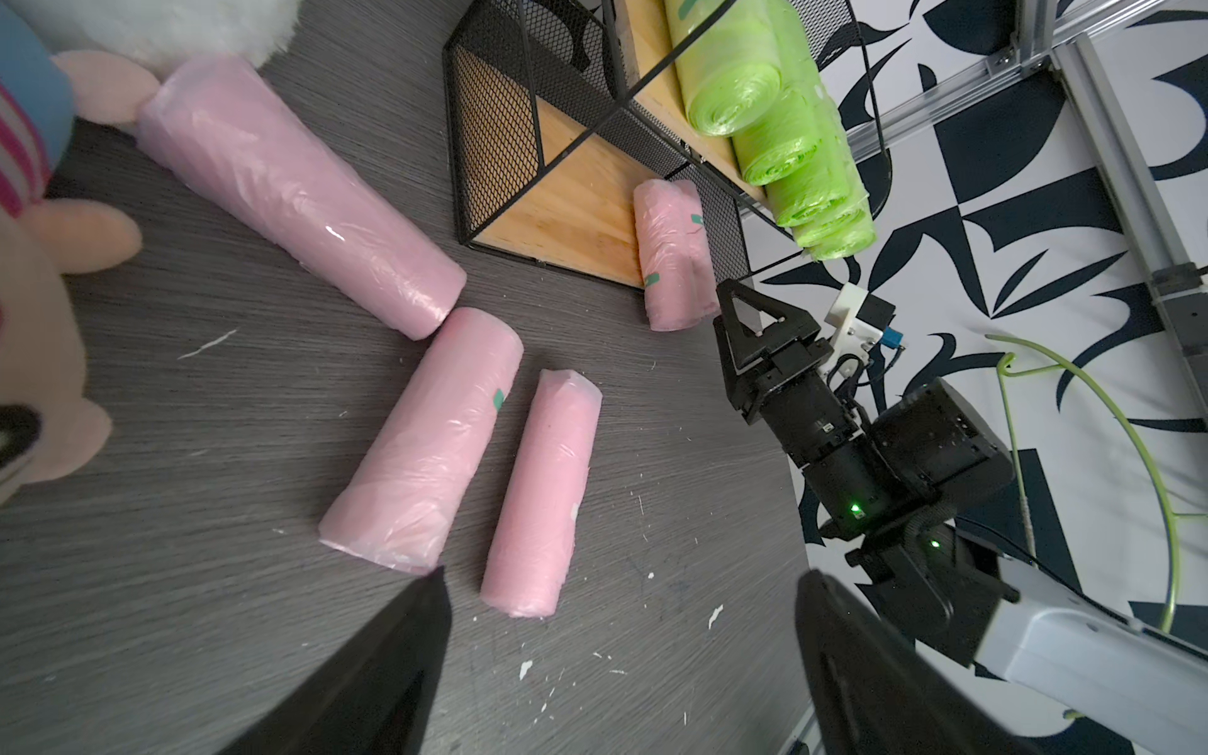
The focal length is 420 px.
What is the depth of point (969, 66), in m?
0.607
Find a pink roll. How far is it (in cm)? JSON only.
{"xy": [220, 129], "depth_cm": 17.3}
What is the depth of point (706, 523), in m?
0.464
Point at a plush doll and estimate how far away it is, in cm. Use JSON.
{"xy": [119, 85], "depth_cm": 15.5}
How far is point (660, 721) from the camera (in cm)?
34.9
